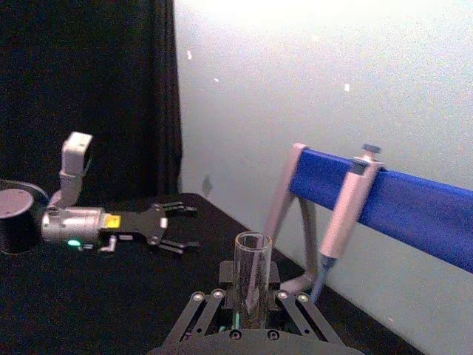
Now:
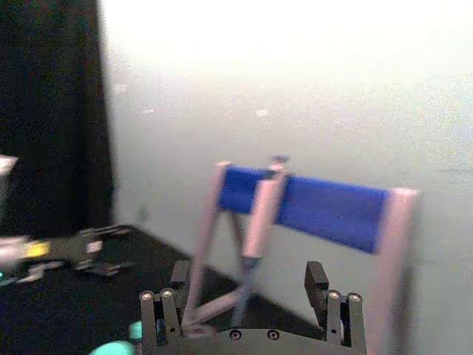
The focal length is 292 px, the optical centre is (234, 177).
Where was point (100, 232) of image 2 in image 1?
[168, 208]
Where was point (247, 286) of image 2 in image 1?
[320, 285]
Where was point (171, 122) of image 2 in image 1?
[239, 94]
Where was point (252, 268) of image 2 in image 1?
[328, 268]
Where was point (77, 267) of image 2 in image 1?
[149, 243]
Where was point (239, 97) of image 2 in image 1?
[318, 69]
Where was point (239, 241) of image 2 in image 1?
[307, 226]
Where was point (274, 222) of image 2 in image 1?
[357, 219]
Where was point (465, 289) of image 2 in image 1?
out of view
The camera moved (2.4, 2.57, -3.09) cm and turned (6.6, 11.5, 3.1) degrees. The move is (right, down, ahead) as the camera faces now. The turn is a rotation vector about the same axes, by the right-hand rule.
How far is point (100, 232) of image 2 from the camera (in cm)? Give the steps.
Same point in image 1: (168, 208)
Lens distortion: small
With the camera's turn undone = (168, 208) rotated by (-6.6, -11.5, -3.1) degrees = (103, 252)
Disparity in y = 252 - 232 = 20 px
Pixels from centre = 252 - 177 = 75 px
Depth = (focal length * move down - pixels from centre * move ahead) / disparity = (292 * 2.57 - 75 * (-3.09)) / 20 = (750.44 - (-231.75)) / 20 = 982.19 / 20 = 49.1 cm
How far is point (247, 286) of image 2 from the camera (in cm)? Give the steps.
Same point in image 1: (320, 285)
Lens distortion: small
With the camera's turn undone = (320, 285) rotated by (-6.6, -11.5, -3.1) degrees = (268, 316)
Disparity in y = 316 - 286 = 30 px
Pixels from centre = 316 - 177 = 139 px
Depth = (focal length * move down - pixels from centre * move ahead) / disparity = (292 * 2.57 - 139 * (-3.09)) / 30 = (750.44 - (-429.51)) / 30 = 1179.95 / 30 = 39.3 cm
